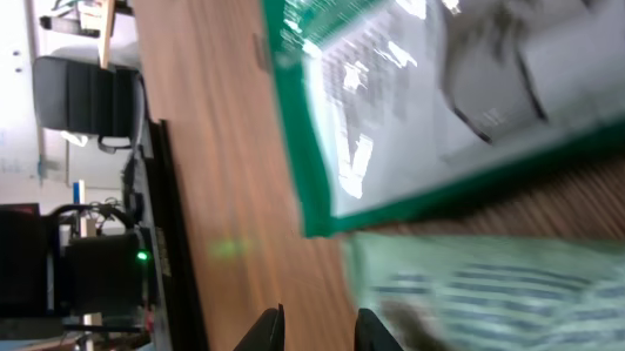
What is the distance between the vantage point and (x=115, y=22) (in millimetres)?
2028

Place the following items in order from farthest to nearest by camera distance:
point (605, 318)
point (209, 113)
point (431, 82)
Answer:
point (209, 113)
point (431, 82)
point (605, 318)

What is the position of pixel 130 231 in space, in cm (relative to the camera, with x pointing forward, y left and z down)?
(32.3, 15.3, 4.8)

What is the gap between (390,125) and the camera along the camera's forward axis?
10.5cm

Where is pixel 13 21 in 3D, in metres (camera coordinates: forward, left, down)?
(2.147, 1.654, -0.852)

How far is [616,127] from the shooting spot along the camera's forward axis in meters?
0.06

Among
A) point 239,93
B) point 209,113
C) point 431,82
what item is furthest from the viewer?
point 209,113

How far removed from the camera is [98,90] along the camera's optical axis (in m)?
2.25

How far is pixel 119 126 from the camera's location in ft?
7.66

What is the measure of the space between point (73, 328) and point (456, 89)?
0.29 metres

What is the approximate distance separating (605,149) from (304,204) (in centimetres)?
8.7

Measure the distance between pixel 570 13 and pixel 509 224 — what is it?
0.05 metres

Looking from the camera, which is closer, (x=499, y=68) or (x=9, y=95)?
(x=499, y=68)

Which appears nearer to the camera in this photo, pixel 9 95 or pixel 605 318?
pixel 605 318

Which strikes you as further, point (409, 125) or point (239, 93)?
point (239, 93)

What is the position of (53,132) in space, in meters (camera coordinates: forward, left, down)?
(2.565, 1.728, -0.289)

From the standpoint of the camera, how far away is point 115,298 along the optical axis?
282mm

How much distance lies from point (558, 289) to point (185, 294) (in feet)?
0.94

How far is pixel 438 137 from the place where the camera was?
0.296ft

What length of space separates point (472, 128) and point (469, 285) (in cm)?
3.6

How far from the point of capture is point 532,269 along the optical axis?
7.9cm

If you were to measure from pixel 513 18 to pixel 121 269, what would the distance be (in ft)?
0.99

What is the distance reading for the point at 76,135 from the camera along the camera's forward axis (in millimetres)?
2482
